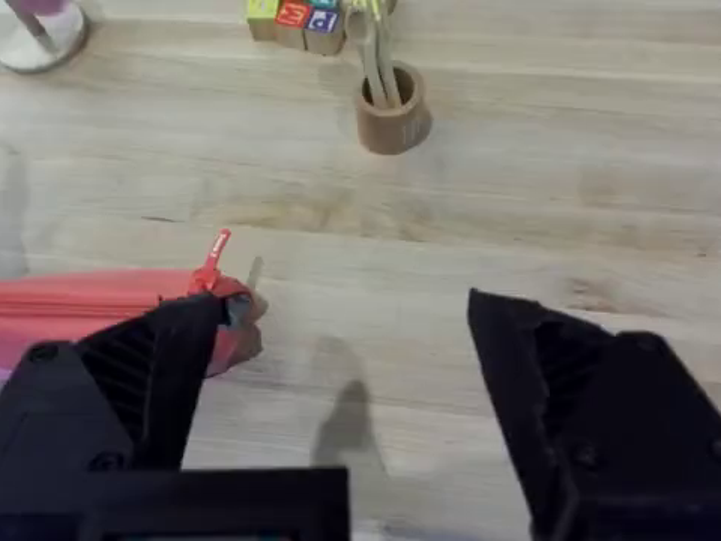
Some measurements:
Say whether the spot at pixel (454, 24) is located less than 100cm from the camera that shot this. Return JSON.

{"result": true}

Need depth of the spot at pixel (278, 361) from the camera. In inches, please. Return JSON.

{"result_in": 17.1}

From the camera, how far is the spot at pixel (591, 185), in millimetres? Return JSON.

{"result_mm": 475}

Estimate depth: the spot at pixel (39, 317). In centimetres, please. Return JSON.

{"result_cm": 37.1}

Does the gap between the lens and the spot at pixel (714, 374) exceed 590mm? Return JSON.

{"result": false}

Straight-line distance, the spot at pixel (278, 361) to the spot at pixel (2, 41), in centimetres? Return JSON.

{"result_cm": 46.0}

